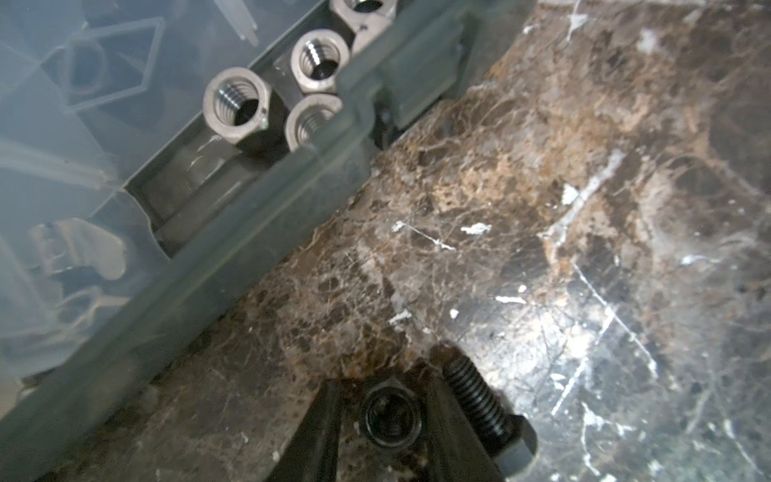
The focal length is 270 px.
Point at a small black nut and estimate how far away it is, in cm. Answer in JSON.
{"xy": [390, 417], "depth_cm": 9.8}
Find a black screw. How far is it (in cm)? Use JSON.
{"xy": [475, 397], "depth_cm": 8.6}
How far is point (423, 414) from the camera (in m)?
0.098
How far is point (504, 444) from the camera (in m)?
0.081
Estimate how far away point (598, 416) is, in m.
0.095
